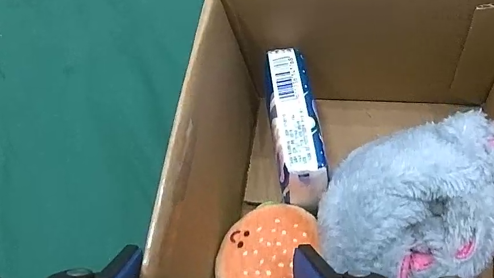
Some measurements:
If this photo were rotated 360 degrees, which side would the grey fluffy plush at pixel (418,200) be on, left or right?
right
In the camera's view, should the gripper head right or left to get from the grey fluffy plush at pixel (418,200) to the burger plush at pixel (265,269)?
left
